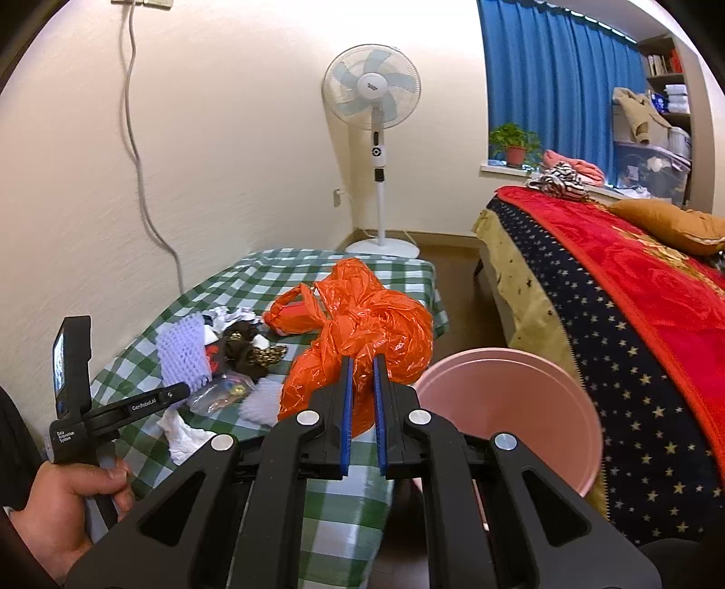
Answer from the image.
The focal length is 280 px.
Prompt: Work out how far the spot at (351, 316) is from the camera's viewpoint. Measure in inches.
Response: 5.9 in.

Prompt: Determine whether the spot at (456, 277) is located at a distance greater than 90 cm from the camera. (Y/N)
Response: Y.

